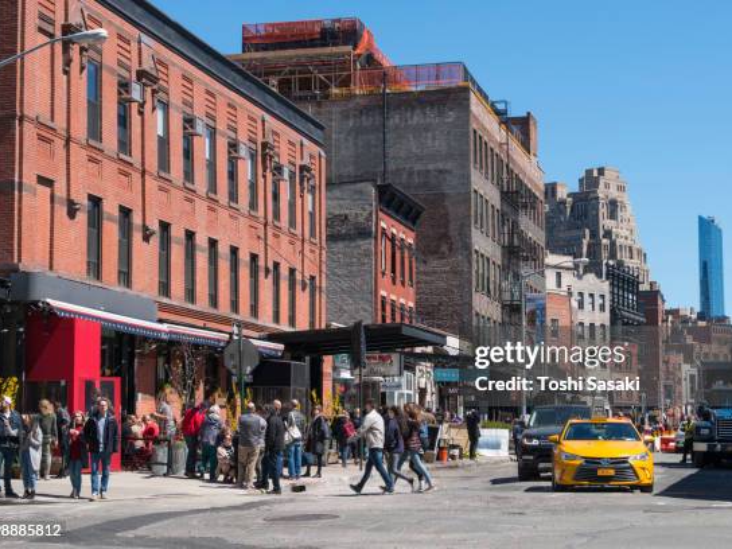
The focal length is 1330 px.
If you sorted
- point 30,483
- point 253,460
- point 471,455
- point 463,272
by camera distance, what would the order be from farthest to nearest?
1. point 463,272
2. point 471,455
3. point 253,460
4. point 30,483

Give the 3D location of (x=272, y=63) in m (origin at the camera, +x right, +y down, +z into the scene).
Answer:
(-5.13, -11.55, 72.77)

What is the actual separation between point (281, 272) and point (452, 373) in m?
24.1

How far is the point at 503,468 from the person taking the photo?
130 ft

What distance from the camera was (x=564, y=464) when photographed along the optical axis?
81.6 feet

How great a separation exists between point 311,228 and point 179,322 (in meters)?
13.4

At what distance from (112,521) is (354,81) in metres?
54.5

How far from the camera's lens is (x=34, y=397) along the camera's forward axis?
98.1 feet

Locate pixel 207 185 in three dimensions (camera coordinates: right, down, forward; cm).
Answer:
(-483, -273, 4057)

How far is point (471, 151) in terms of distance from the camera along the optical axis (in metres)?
70.9

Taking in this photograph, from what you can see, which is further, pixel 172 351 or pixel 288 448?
pixel 172 351

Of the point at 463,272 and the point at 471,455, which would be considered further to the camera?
the point at 463,272

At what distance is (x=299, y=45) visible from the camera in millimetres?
75311

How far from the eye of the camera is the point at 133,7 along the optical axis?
116ft

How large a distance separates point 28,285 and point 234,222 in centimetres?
1435

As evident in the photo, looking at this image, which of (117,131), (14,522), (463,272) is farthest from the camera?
(463,272)

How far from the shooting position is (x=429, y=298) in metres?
72.2

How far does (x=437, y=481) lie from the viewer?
3153 cm

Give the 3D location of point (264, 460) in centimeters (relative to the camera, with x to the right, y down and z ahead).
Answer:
(-203, 372, 2650)

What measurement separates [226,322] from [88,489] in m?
16.3

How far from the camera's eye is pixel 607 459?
2461cm

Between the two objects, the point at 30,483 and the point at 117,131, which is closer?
the point at 30,483

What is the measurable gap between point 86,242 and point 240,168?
1122cm
